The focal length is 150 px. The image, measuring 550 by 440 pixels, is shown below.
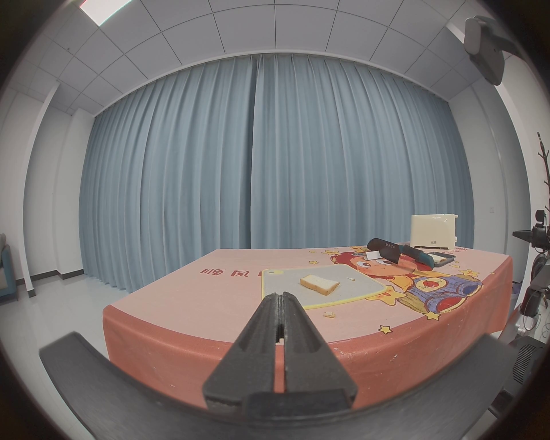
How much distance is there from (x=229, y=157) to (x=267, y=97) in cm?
73.5

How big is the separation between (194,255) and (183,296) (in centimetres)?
112.7

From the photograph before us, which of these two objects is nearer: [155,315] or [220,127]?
[155,315]

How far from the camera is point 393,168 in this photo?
1163 millimetres

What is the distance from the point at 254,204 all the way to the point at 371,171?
1075mm

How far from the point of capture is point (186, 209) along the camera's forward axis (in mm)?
1237

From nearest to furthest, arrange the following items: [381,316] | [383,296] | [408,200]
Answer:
[381,316], [383,296], [408,200]

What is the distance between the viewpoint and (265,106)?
1.202 m

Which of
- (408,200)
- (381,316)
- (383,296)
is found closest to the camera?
(381,316)

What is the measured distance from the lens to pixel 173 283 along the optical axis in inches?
11.94

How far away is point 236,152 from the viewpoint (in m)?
1.198

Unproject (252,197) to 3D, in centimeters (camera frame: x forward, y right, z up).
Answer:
(115.9, -17.8, 17.9)

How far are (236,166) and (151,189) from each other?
3.083ft

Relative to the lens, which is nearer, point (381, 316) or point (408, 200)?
point (381, 316)

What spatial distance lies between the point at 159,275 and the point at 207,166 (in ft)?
3.861

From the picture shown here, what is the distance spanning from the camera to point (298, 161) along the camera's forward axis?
118.9 centimetres

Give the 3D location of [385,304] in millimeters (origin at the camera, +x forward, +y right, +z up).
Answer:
(199, 189, -144)

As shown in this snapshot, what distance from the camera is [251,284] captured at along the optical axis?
322 mm

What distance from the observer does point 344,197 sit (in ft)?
3.847

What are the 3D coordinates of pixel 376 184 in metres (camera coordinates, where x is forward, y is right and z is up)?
(1.184, 0.921, 0.323)

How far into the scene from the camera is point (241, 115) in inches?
46.93

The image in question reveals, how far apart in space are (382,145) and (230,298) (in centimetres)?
167.9

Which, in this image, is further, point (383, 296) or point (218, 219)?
point (218, 219)
